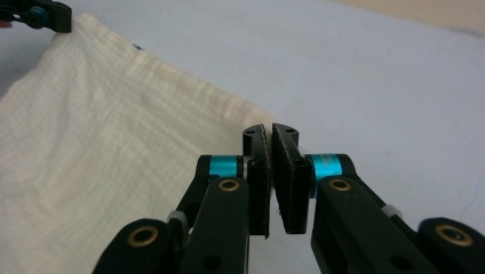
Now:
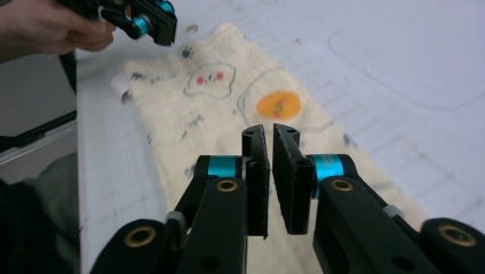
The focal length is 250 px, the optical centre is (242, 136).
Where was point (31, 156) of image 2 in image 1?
out of view
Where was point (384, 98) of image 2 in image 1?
[126, 178]
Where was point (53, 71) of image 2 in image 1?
out of view
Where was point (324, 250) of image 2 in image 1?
on the gripper
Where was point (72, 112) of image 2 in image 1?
out of view
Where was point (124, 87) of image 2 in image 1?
out of view
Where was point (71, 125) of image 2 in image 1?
out of view
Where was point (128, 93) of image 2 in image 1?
out of view
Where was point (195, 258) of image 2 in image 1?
on the gripper
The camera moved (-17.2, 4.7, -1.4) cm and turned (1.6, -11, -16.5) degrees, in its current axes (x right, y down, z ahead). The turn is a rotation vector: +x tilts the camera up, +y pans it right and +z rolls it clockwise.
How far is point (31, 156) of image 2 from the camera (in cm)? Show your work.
In image 1: out of view, so can't triangulate
Estimated depth ~ 120.5 cm
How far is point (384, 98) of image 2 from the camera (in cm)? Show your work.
In image 1: (126, 178)
Lens distortion: small
Without the rotation = (126, 178) rotated by (-1.6, 11, 16.5) degrees = (172, 156)
Parallax in x = 172 - 384 = -212 px
Pixels from centre = 172 - 242 = -70 px
Depth = (focal length * move right - pixels from centre * move ahead) / parallax = (250 * (-17.2) - (-70) * (-1.4)) / (-212) = (-4300 - 98) / (-212) = -4398 / (-212) = 20.7 cm
